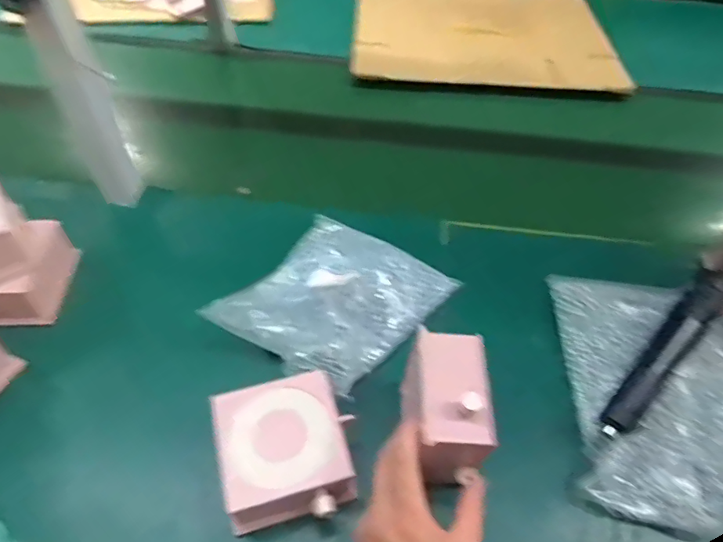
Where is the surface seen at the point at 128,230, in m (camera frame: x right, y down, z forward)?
(-0.285, -0.049, 0.653)

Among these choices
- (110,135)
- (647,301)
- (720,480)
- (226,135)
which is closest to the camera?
(720,480)

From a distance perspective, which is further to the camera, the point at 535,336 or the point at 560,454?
the point at 535,336

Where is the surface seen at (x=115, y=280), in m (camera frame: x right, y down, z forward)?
(-0.282, 0.011, 0.610)

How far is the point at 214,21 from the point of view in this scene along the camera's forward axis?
943 millimetres

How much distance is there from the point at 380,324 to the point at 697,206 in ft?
2.35

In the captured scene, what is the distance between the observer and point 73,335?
1.896ft

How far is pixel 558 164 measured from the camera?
0.93 meters

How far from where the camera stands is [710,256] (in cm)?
61.5

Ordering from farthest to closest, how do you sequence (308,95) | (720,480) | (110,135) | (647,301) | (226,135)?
(308,95), (226,135), (110,135), (647,301), (720,480)

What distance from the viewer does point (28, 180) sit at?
0.72 meters

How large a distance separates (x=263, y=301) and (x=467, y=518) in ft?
0.91

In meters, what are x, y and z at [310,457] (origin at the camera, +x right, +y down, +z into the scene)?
(-0.043, 0.157, 0.444)

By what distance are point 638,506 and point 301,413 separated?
308 mm

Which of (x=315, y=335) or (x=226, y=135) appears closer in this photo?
(x=315, y=335)

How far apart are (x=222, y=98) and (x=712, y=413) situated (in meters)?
0.96

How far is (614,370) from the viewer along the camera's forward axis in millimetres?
529

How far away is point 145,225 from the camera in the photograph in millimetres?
661

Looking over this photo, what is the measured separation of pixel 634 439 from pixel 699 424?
0.07 m

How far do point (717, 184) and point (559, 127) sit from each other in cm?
28.5

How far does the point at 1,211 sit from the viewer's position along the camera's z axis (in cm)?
55.7

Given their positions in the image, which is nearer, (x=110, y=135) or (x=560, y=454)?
(x=560, y=454)

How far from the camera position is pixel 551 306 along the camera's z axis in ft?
1.98
